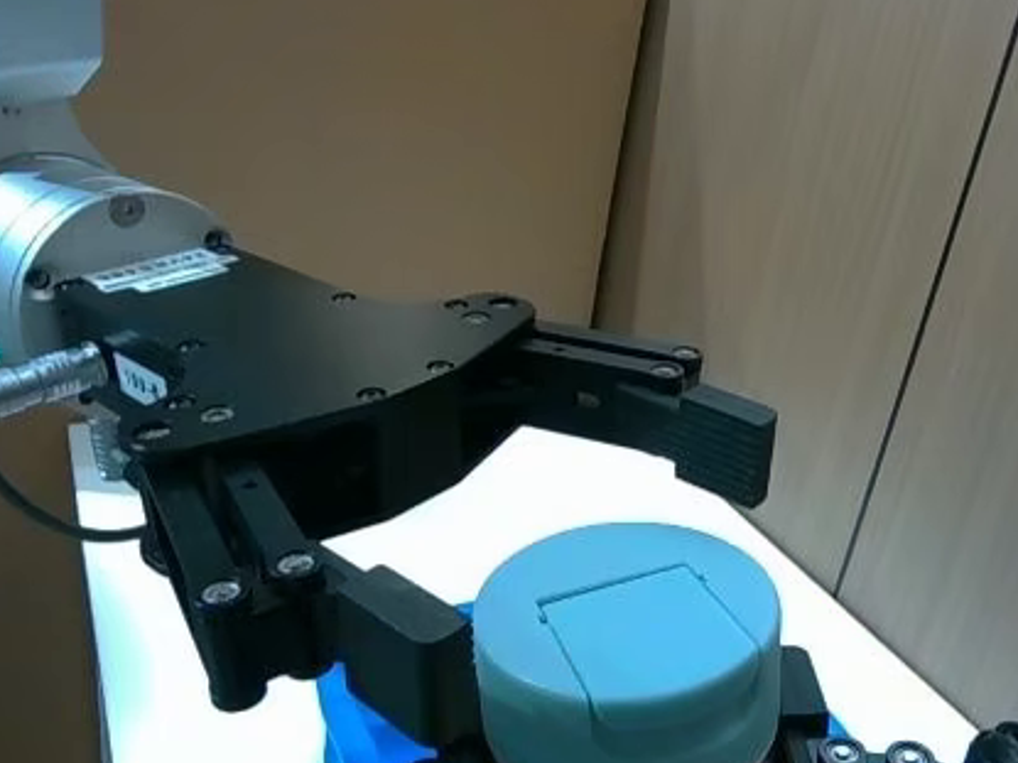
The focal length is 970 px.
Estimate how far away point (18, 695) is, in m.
0.840
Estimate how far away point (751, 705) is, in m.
0.132
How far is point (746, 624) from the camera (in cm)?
13.7
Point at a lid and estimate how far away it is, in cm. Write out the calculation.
Pixel: (624, 646)
Edge pixels: (477, 668), (781, 668)
Size in the image = 781 - 477 = 304 px
Physical size ≈ 4.2 cm
Depth = focal length * physical size / size in the image = 970 * 4.2 / 304 = 13.4 cm
